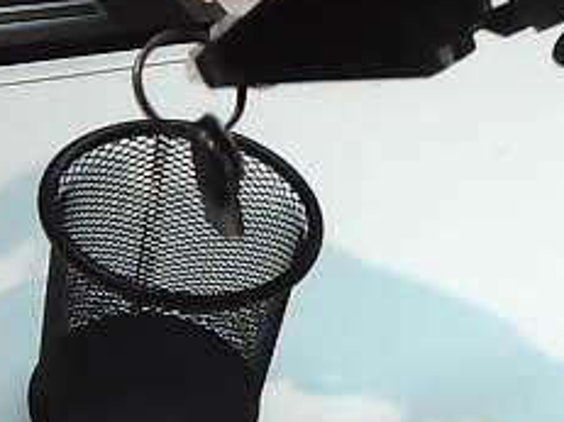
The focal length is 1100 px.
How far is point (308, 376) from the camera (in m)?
0.447
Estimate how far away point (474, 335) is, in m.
0.493
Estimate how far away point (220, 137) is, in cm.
39.0
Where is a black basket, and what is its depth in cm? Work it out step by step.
Position in the image: (164, 308)
Edges: (46, 300), (280, 312)
Span in the image = sqrt((280 - 46)^2 + (312 - 300)^2) = 234 px
True span ≈ 7.4 cm
Depth = focal length * true span / span in the image = 1100 * 7.4 / 234 = 34.8 cm
